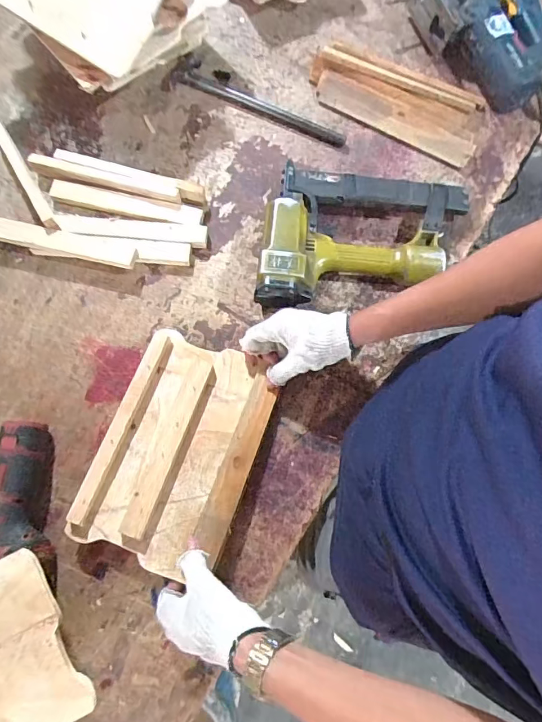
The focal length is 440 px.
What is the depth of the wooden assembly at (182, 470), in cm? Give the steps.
Endpoints: (235, 350), (144, 569)
Physical size ≈ 29.7 cm
Apparent size = √((235 - 144)² + (569 - 350)²) = 237 px
Depth = focal length × physical size / apparent size = 440 × 29.7 / 237 = 55.1 cm
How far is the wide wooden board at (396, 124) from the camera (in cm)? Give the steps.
Endpoints: (320, 76), (475, 148)
Physical size ≈ 27.1 cm
Apparent size = √((475 - 320)² + (148 - 76)²) = 171 px
Depth = focal length × physical size / apparent size = 440 × 27.1 / 171 = 69.7 cm
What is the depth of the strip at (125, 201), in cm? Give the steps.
Endpoints: (49, 190), (202, 220)
Physical size ≈ 23.5 cm
Apparent size = √((202 - 49)² + (220 - 190)²) = 156 px
Depth = focal length × physical size / apparent size = 440 × 23.5 / 156 = 66.3 cm
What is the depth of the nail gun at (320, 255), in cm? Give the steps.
Endpoints: (266, 212), (467, 212)
Physical size ≈ 28.4 cm
Apparent size = 467 - 266 = 201 px
Depth = focal length × physical size / apparent size = 440 × 28.4 / 201 = 62.2 cm
